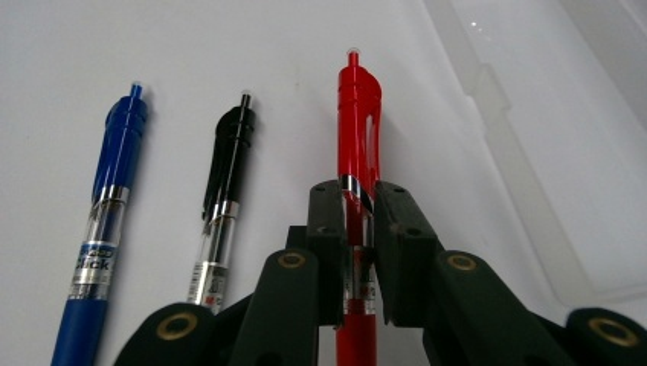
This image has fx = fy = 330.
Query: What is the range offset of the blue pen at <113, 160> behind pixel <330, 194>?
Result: 2 inches
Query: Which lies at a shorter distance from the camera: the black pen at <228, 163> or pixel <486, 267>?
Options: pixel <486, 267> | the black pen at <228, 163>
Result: pixel <486, 267>
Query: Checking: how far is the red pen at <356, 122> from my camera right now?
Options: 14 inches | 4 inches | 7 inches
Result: 4 inches
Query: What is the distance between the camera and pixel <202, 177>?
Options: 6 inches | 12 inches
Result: 6 inches
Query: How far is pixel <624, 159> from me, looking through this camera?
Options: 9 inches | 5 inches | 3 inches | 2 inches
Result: 5 inches
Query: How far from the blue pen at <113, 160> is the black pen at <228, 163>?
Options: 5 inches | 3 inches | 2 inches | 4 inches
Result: 2 inches
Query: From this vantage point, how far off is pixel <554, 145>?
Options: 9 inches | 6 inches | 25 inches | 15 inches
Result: 6 inches
